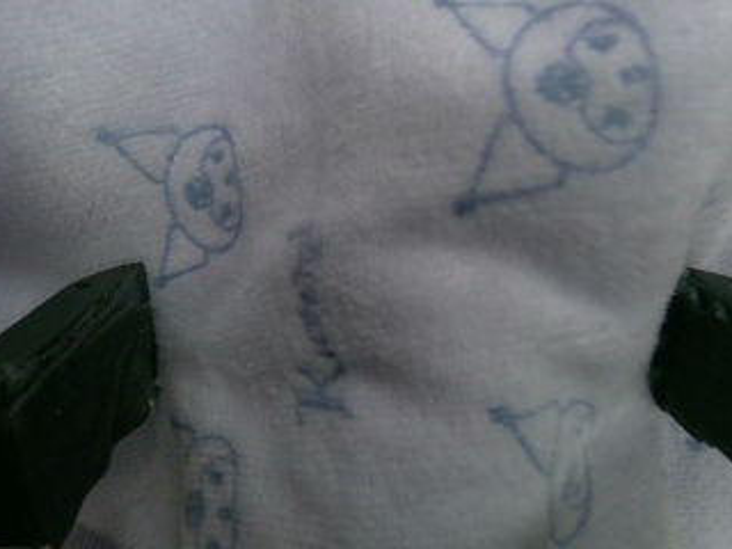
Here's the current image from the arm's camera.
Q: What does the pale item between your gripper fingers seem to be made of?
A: It seems to be made of soft woven or knitted fabric.
Q: Give me the range from the camera to the white cloth seen at [390, 284].
A: 7.7 cm.
Q: Judging from the image, how far is the white cloth seen at [390, 284] from the spot at pixel [492, 234]?
A: Straight line: 1.7 cm.
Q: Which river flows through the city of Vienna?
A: The Danube
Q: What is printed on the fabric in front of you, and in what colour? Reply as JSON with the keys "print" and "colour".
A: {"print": "cartoon character faces with pointed ears, and a word in lettering", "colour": "blue"}
Q: what depth is the spot at pixel [492, 234] at
A: I'd estimate 7.6 cm.
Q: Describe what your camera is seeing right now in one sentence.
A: Two dark gripper fingers sit on either side of a pale, slightly wrinkled cloth printed with blue cartoon faces and a word.
